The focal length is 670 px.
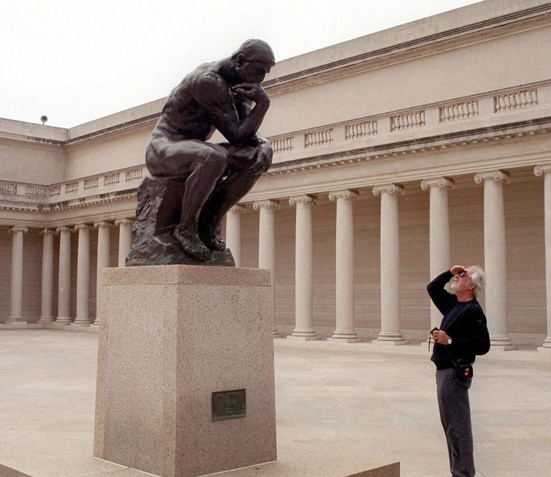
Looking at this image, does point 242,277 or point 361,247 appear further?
point 361,247

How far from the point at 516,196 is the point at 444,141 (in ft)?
18.0

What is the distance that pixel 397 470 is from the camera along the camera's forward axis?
8.12 m

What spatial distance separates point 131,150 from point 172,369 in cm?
4827

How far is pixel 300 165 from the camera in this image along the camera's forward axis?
114 feet

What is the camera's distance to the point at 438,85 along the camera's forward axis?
115ft

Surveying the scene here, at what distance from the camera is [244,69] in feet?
27.1

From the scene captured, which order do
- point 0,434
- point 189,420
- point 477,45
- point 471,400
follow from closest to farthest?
point 189,420
point 0,434
point 471,400
point 477,45

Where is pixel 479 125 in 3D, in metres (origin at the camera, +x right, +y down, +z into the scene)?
(8.70, -4.81, 28.66)

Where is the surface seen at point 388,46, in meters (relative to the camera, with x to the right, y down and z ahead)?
(6.13, -10.44, 36.47)

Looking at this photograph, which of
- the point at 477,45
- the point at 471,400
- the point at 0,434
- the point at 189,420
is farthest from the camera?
the point at 477,45

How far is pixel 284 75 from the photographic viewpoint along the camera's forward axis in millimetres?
41625

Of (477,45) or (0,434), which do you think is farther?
(477,45)

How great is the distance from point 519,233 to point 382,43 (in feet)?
42.5

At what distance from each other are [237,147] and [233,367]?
283cm

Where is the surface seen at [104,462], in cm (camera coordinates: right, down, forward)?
(-204, 267, 799)

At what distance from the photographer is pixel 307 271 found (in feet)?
115

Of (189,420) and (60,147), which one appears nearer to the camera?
(189,420)

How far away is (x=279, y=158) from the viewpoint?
3588 cm

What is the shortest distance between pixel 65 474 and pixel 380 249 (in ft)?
97.0

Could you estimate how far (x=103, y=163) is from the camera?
56.6 metres

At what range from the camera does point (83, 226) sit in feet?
163

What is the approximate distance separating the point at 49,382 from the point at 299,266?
18.1 meters
